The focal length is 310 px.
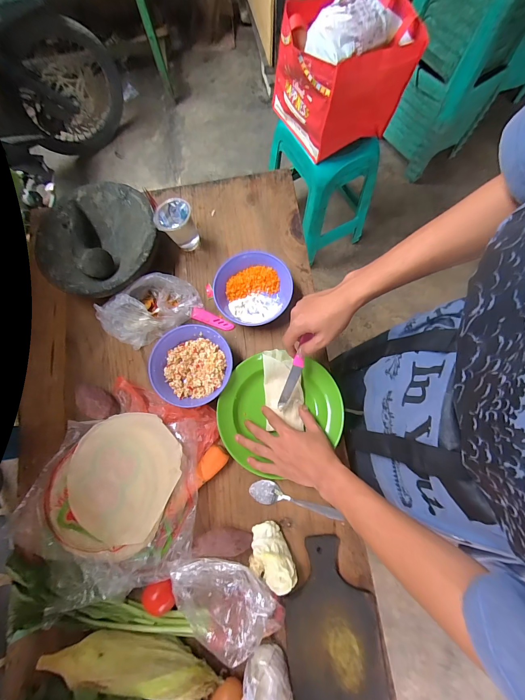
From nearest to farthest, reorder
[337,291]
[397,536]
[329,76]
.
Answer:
1. [397,536]
2. [337,291]
3. [329,76]

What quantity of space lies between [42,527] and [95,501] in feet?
0.317

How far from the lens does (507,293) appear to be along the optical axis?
0.757 ft

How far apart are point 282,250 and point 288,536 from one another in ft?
1.798

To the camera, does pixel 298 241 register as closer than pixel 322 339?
No

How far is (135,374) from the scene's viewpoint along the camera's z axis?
0.613 meters

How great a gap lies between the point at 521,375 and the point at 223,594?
1.222 feet

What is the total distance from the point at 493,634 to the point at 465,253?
35.8 cm

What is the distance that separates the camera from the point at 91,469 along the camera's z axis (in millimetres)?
573

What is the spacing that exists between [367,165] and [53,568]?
1.443 meters

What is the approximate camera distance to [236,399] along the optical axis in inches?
21.84

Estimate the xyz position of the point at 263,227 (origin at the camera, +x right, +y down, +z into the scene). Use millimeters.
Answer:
(1, -273, 681)

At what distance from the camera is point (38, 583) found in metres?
0.520

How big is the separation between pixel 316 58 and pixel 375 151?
0.437 m

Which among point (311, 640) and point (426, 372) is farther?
point (311, 640)

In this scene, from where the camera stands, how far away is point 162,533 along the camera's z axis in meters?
0.507

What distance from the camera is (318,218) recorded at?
51.58 inches

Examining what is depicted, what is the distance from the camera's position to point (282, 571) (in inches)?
17.97

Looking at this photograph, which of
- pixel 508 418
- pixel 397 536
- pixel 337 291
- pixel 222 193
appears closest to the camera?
pixel 508 418

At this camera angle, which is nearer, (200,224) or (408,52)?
(200,224)

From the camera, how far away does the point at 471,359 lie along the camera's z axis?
257 millimetres

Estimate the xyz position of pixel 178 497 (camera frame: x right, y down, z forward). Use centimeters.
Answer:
(-14.3, 25.0, 51.8)

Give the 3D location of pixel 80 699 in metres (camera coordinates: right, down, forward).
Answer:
(-0.259, 0.499, 0.436)
